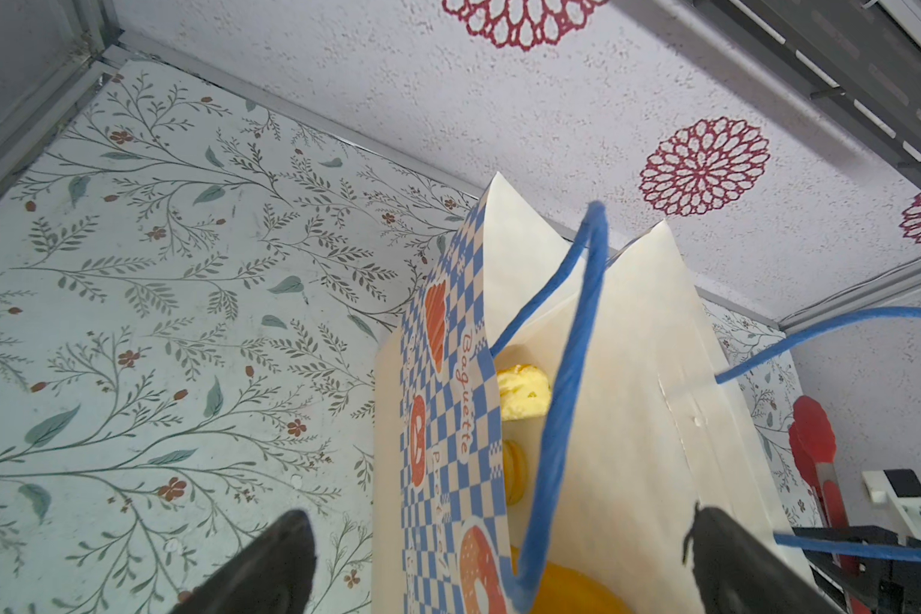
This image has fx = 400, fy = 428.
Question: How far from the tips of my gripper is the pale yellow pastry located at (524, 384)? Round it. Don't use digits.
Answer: Twenty-six centimetres

